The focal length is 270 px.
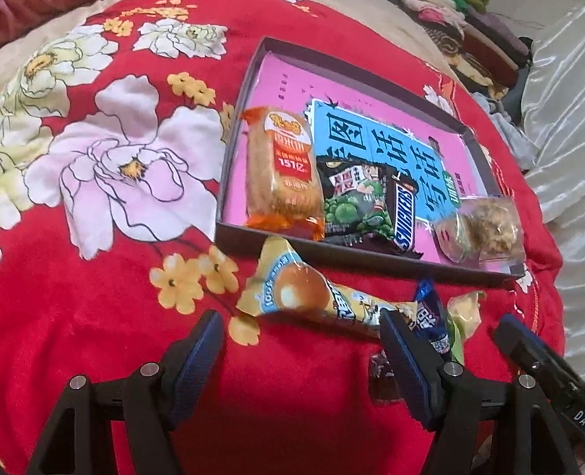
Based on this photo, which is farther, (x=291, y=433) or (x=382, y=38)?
(x=382, y=38)

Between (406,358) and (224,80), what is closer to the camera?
(406,358)

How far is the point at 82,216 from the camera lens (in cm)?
11.4

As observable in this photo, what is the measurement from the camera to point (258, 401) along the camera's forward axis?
12.0 cm

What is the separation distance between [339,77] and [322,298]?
255 mm

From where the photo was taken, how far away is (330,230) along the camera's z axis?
16.2cm

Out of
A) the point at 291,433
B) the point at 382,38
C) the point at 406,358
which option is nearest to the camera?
the point at 406,358

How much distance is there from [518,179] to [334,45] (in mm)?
400

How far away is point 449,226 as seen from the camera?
0.200 m

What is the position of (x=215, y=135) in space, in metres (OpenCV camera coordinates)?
(-0.054, -0.071, 0.175)

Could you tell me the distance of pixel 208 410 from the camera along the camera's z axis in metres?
0.109

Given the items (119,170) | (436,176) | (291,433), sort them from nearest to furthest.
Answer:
(291,433), (119,170), (436,176)

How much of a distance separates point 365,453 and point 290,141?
203mm

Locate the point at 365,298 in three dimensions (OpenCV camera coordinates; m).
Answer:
(0.039, 0.033, 0.141)

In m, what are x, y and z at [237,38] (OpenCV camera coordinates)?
(-0.066, -0.230, 0.248)

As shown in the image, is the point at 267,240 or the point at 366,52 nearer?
the point at 267,240

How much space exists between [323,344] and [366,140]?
0.613 feet

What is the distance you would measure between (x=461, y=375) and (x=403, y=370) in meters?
0.022

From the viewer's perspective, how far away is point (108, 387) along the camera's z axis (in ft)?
0.208

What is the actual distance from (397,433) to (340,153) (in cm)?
21.9

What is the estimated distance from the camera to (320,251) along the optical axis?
14.2 centimetres

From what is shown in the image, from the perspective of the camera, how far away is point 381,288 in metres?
0.164

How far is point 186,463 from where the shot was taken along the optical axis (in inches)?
3.63
